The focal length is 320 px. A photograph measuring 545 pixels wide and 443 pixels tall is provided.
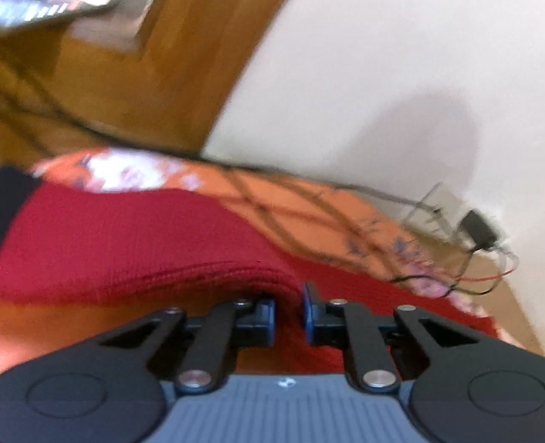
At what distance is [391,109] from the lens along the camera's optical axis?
334 mm

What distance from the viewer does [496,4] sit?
0.231 metres

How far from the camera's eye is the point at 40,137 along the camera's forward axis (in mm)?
213

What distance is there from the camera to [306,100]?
1.020 feet

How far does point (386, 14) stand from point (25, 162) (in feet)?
1.155

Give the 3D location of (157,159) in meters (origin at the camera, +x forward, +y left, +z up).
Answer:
(0.262, 0.102, 0.054)

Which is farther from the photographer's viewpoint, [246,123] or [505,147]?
[505,147]

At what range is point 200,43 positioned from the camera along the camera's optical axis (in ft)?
0.762

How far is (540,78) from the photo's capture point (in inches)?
12.13

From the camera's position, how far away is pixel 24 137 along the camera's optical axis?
0.662 ft

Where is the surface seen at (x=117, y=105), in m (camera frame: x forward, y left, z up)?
(0.254, 0.146, 0.106)

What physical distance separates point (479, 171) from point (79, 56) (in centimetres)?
56.5

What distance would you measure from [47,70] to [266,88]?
0.721ft

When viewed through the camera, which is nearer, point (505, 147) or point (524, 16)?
point (524, 16)

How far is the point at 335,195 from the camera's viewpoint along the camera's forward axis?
1.168 ft

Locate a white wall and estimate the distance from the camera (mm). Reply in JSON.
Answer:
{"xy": [452, 76], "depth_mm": 307}

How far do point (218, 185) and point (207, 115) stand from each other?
0.073m

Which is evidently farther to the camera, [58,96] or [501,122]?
[501,122]
